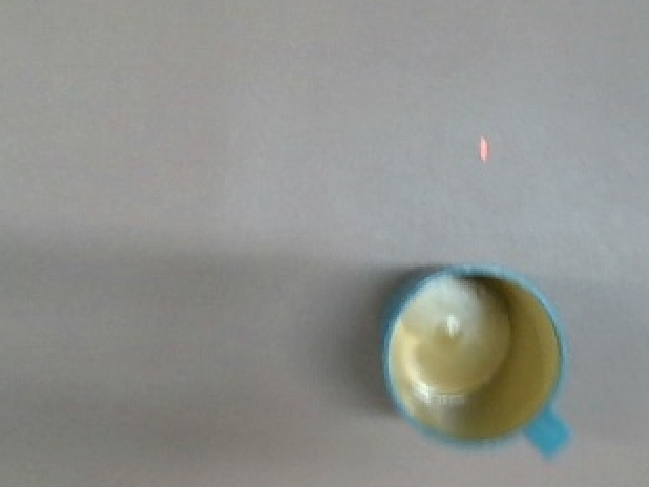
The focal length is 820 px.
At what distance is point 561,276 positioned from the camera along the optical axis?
442mm

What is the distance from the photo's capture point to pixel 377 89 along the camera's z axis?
44.4 cm

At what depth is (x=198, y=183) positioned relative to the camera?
0.447m

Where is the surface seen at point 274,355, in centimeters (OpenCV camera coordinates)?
(-2.8, 6.2, 44.6)

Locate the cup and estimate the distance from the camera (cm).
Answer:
(477, 353), 43.9 cm

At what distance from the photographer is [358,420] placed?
445mm

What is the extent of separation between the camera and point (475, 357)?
0.439 meters

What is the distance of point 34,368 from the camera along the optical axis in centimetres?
44.9

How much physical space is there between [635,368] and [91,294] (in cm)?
30.3

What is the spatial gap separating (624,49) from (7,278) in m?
0.354

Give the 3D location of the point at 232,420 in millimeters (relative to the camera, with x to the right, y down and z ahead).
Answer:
(-51, 99, 446)

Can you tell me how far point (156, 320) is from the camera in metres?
0.448

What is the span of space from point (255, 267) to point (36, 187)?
0.124 m

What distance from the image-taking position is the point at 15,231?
450 millimetres

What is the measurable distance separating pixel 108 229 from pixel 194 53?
0.342 feet
